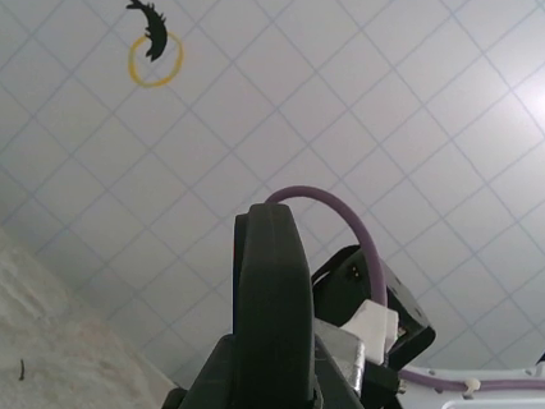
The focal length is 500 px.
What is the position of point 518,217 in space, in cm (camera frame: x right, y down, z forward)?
(35.3, 1.9, 72.4)

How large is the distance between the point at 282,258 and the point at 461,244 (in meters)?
0.712

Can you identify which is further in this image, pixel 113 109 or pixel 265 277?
pixel 113 109

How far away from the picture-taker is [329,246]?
0.736m

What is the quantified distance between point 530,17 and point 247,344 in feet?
2.319

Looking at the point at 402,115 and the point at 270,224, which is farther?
the point at 402,115

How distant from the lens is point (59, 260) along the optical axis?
0.740 metres

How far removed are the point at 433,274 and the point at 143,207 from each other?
43.5 centimetres

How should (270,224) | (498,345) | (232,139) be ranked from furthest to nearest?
(498,345), (232,139), (270,224)

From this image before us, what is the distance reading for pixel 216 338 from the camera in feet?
2.567

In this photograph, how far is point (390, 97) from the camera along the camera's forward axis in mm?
671

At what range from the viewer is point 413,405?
1.146ft

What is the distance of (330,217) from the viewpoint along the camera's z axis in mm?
723

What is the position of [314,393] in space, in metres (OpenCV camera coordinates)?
(0.006, 0.027, 0.072)

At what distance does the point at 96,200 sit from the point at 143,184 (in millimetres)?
74

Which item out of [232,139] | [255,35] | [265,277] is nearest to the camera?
[265,277]

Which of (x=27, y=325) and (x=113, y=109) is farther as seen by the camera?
(x=113, y=109)

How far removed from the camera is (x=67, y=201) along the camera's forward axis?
713mm

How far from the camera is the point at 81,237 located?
730 millimetres

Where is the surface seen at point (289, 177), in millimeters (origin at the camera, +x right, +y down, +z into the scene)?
(24, -39, 704)

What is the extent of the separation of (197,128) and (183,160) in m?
0.050

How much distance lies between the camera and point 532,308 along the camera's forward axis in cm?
77.1

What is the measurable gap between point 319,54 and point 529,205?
369mm
